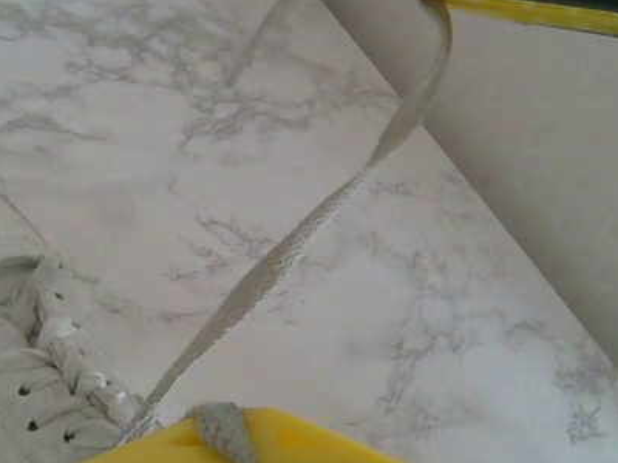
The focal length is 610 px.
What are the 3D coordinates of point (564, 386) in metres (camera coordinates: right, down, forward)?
(0.225, 0.138, 0.556)

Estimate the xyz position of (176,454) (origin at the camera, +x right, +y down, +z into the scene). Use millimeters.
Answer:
(-17, 28, 73)

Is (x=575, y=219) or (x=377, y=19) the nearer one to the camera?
(x=575, y=219)

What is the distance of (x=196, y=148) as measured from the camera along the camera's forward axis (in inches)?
16.66

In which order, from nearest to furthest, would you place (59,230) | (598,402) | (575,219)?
1. (59,230)
2. (598,402)
3. (575,219)

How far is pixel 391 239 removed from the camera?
1.701ft

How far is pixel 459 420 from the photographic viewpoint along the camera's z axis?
1.399ft

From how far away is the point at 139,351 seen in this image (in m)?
0.292

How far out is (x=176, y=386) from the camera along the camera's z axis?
29.4cm

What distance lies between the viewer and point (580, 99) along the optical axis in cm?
68.1

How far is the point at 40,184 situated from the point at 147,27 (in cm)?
21.6

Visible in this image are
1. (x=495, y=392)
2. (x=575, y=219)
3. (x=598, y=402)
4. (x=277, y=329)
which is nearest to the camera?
(x=277, y=329)

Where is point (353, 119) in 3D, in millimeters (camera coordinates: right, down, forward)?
(42, -111, 614)

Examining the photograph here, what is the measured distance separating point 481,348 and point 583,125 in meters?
0.314

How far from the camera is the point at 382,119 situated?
0.664 meters

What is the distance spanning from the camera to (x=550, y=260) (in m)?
0.716

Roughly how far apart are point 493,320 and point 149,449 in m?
0.507

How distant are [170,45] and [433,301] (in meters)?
0.296

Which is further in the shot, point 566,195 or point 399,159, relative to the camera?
point 566,195

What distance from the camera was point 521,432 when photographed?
1.530ft

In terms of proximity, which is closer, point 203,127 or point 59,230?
point 59,230

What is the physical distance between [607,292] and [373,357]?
1.324ft

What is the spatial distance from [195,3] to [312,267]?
289mm
